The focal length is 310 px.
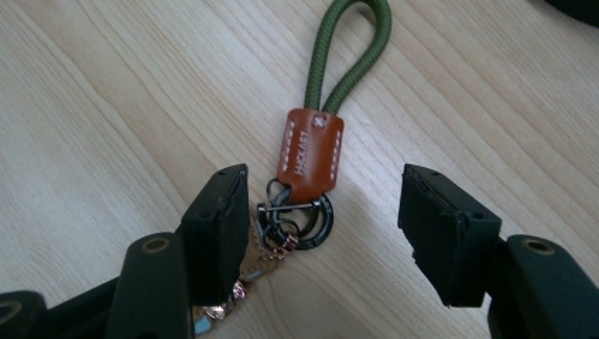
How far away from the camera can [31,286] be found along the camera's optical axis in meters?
0.133

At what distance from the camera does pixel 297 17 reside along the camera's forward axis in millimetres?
150

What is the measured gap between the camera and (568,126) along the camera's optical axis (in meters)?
0.143

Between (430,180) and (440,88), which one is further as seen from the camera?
(440,88)

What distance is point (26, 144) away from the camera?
0.463ft

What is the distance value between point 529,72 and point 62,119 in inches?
8.75

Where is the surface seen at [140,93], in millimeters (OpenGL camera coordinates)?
(-75, 36, -144)

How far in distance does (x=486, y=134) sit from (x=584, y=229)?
5.9 centimetres

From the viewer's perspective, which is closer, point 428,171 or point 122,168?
point 428,171

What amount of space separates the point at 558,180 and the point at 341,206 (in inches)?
3.97

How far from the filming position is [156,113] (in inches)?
5.64

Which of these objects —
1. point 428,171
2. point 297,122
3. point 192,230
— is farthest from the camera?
point 297,122

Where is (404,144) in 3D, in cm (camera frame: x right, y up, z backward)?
(4.9, 1.1, -14.1)

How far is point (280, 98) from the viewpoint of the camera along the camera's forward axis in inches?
5.68

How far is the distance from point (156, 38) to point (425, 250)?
14.9cm

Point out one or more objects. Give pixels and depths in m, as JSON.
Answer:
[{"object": "keychain", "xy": [311, 151], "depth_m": 0.129}]

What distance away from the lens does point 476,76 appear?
14.6 centimetres

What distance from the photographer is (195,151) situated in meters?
0.141
